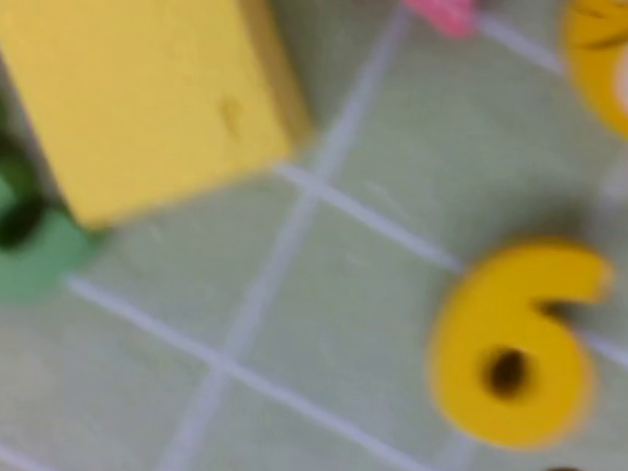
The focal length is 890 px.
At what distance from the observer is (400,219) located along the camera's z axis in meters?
0.172

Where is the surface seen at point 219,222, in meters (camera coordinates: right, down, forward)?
(-0.018, -0.002, 0.176)

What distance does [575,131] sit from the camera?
166 mm

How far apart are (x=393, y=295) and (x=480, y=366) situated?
0.022 metres

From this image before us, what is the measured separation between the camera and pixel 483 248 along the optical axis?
171 mm

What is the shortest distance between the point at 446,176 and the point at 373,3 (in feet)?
0.113

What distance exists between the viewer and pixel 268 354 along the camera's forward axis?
0.592ft

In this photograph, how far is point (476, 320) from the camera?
163 mm

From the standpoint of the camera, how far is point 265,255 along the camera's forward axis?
0.577 ft

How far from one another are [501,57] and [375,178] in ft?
0.104

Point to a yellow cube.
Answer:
(141, 62)

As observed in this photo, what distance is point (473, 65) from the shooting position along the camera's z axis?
0.543 ft

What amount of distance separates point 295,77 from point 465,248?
4.6 cm

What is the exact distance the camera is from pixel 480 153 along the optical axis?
0.168 metres

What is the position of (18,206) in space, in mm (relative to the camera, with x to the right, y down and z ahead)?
(-56, -5, 173)
